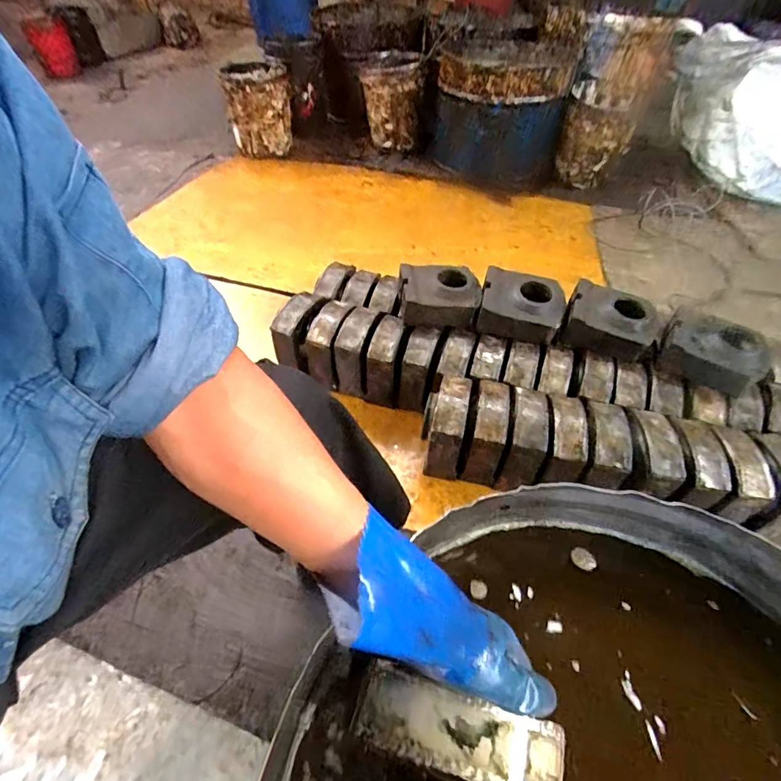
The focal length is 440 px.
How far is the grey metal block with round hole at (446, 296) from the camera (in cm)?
105.6
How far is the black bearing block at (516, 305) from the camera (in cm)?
103.4
